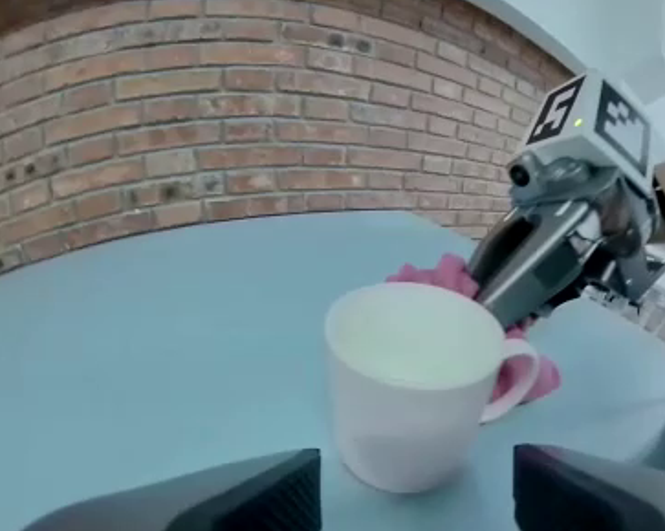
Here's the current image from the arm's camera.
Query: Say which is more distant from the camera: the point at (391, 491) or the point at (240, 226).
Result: point at (240, 226)
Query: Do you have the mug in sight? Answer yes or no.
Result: yes
